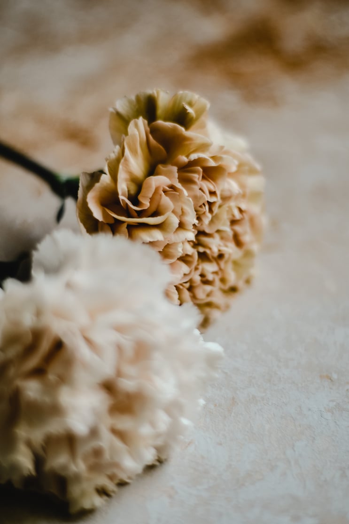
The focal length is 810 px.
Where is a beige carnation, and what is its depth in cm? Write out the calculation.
Location: (180, 196)
Opposite edges: (125, 98), (232, 293)
Span in pixels = sqrt((232 - 125)**2 + (293 - 98)**2) = 222 px
Real span ~ 6.6 cm
Depth = focal length * real span / span in pixels = 810 * 6.6 / 222 = 24.1 cm
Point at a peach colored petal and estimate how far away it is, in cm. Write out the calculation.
Location: (137, 159)
Opposite edges: (128, 196), (146, 122)
Span in pixels = sqrt((146 - 128)**2 + (196 - 122)**2) = 76 px
Real span ~ 2.2 cm
Depth = focal length * real span / span in pixels = 810 * 2.2 / 76 = 23.4 cm
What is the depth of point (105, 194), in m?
0.231
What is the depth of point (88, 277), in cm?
20.1
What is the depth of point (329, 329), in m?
0.284
